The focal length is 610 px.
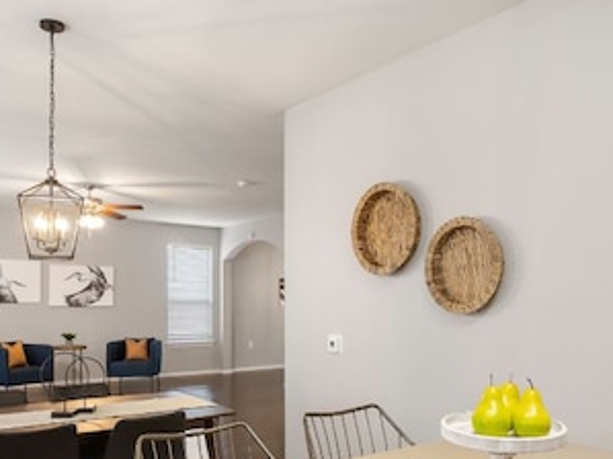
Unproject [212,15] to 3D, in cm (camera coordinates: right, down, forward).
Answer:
(-43, -98, 303)

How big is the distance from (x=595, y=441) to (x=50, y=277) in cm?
830

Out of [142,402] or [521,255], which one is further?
[142,402]

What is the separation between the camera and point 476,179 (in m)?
2.93

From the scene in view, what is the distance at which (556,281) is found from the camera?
2.54 meters

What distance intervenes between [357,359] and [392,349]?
30cm

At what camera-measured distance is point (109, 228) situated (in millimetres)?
9556

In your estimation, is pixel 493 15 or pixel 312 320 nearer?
pixel 493 15

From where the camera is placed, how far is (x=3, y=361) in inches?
295

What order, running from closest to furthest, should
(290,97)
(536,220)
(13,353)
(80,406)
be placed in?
(536,220) < (80,406) < (290,97) < (13,353)

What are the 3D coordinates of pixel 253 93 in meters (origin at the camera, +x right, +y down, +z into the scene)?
(-0.33, -0.84, 4.04)

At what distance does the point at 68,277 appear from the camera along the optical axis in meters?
9.12

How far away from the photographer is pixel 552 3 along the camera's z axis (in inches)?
107

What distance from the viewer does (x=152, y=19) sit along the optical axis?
10.1ft

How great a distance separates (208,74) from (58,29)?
87 centimetres

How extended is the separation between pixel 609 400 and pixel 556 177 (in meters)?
0.94

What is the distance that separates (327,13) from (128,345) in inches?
269

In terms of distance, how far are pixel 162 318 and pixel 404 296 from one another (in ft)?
24.3

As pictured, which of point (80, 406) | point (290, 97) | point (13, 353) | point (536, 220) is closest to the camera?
point (536, 220)

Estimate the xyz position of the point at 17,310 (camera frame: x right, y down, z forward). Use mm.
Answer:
(-4114, 1193, 8763)

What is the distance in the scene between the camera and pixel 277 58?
11.5 ft

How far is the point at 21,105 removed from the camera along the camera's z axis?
14.1 ft

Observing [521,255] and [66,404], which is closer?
[521,255]
